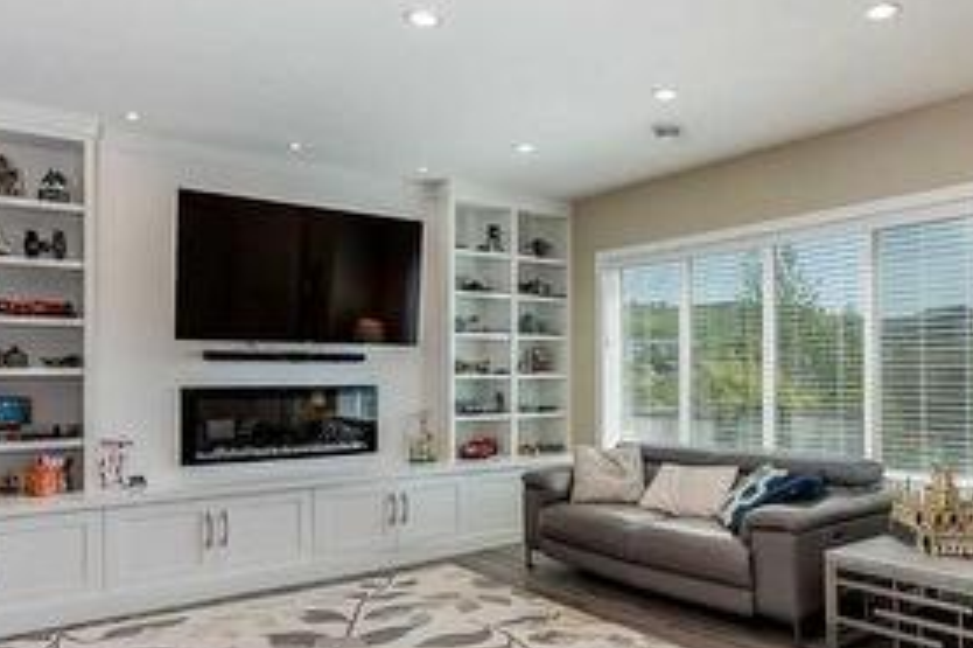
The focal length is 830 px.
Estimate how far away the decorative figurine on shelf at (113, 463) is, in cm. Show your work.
Edges: (116, 435), (112, 490)
Actual size ≈ 30.5 cm
Size in the image = √((116 − 112)² + (490 − 435)²) = 55 px
Depth = focal length × actual size / size in the image = 830 × 30.5 / 55 = 460.3 cm
